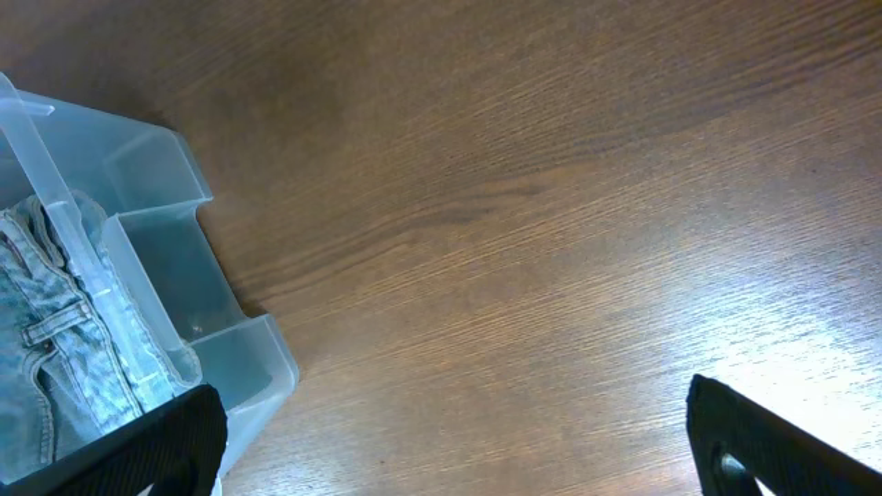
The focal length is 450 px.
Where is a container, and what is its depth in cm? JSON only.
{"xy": [80, 149], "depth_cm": 31.0}
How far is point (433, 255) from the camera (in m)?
0.334
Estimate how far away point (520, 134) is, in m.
0.308
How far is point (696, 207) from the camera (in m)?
0.293
